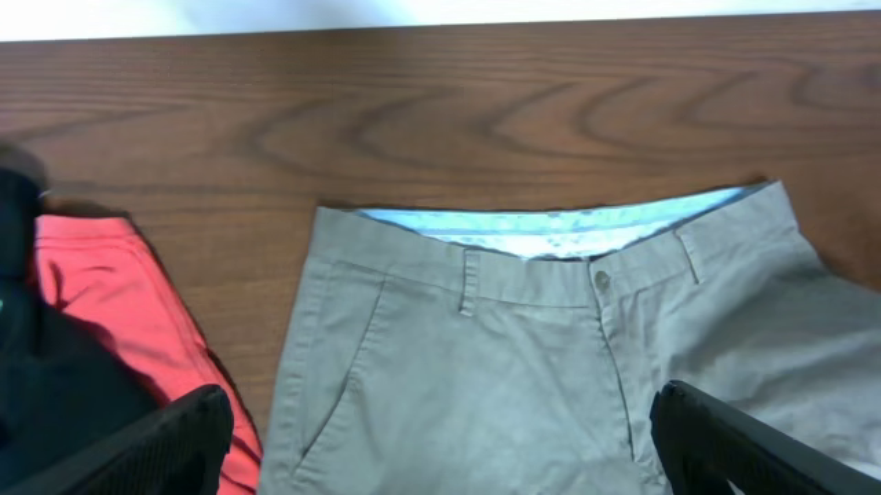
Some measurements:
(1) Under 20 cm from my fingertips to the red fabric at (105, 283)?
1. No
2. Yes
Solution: 1. No
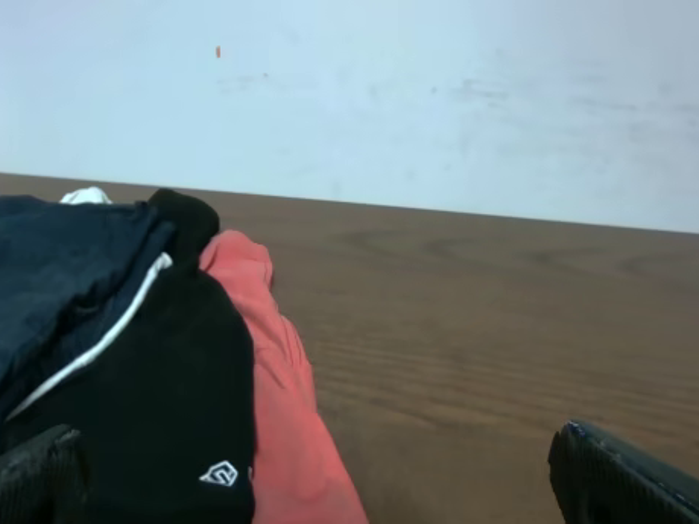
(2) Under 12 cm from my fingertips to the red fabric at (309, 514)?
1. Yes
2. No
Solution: 2. No
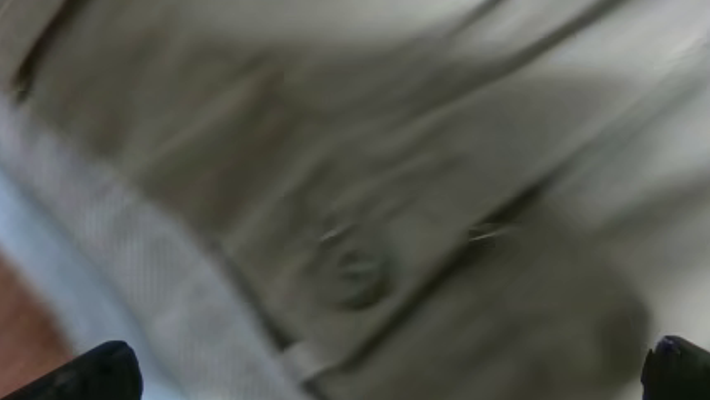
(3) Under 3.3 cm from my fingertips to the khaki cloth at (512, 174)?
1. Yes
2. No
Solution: 2. No
